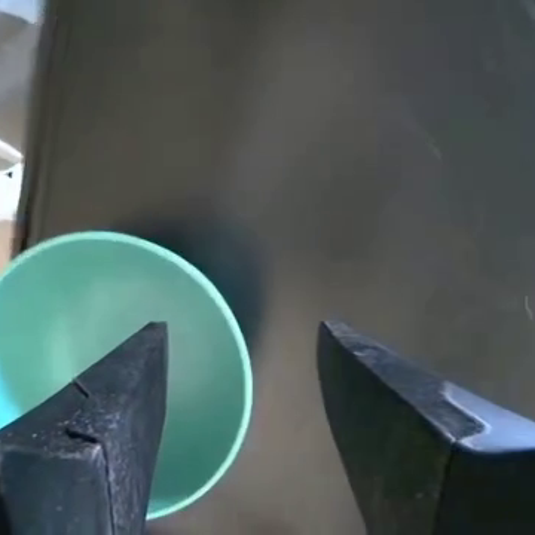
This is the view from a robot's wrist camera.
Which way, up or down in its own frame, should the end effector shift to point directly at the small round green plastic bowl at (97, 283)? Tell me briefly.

It's down.

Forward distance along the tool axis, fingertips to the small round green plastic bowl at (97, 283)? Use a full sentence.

Projected onto the approach axis, the distance from the fingertips to the small round green plastic bowl at (97, 283) comes to 159 mm.

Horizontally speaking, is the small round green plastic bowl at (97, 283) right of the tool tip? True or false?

false

